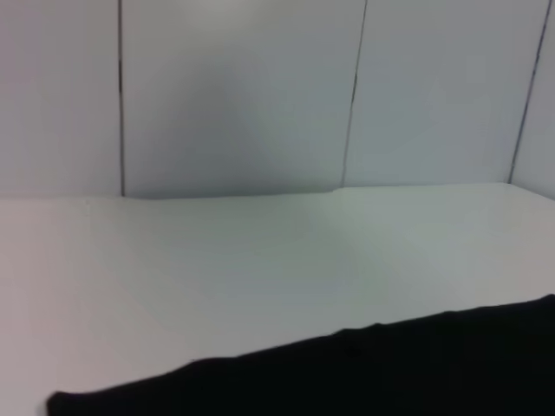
I want to know how far the point at (25, 82) is from the camera.
=> 72.6 centimeters
depth check: the point at (120, 237) vs the pale panelled wall located at (260, 87), which is farther
=> the pale panelled wall located at (260, 87)
Determine whether the shirt located at (391, 373) is located at a distance greater than 24 centimeters from the camera.
=> yes
Which has the lower depth value, the point at (524, 360) or the point at (108, 153)?
=> the point at (524, 360)
Please compute the straight-line distance between the shirt located at (391, 373) and the pale panelled wall located at (260, 87).
=> 54.3 centimeters
